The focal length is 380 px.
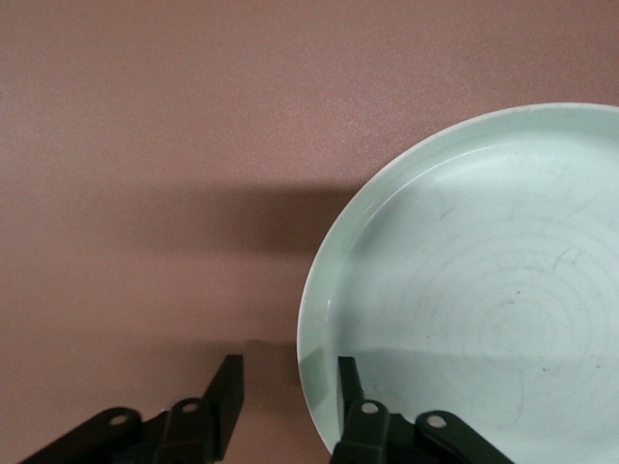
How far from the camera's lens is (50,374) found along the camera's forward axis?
0.604 feet

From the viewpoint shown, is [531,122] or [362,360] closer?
[531,122]

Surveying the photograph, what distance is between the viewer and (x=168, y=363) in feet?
0.581

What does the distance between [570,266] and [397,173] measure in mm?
81

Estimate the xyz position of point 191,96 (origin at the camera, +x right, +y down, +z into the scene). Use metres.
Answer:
(-0.050, -0.059, 0.156)

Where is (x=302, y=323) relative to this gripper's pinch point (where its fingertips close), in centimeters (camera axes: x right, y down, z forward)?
(0.6, -2.6, -0.7)

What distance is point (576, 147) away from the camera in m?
0.143

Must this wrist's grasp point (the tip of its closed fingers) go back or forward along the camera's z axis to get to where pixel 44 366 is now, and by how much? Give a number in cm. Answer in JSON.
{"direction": "forward", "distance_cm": 2.0}

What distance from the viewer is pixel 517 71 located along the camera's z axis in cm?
14.2

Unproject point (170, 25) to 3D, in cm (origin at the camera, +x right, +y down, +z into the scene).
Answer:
(-5.8, -8.6, 15.2)

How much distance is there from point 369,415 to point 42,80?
0.614 ft

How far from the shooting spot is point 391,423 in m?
0.113

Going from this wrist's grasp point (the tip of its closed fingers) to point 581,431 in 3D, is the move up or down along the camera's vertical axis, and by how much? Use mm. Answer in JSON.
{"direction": "down", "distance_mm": 23}

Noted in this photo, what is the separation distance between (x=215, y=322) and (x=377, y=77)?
126 millimetres

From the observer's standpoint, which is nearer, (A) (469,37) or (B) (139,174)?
(A) (469,37)

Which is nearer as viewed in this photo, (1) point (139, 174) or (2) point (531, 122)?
(2) point (531, 122)

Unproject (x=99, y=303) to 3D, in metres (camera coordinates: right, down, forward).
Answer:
(-0.100, 0.031, 0.175)

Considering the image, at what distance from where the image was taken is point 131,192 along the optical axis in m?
0.165

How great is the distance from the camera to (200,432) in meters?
0.102

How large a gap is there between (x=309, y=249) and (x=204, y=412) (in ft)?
0.245

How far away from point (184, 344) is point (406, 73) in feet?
0.500

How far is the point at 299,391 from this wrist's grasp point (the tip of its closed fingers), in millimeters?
14

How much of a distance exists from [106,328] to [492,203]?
182mm

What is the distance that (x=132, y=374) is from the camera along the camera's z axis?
0.590 feet

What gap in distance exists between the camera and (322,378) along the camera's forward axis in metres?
0.160
